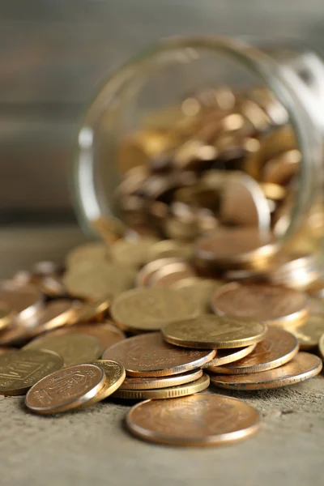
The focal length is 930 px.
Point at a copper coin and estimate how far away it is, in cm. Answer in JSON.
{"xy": [193, 420], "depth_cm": 14.6}
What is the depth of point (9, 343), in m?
0.185
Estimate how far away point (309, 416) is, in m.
0.152
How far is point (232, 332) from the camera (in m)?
0.165
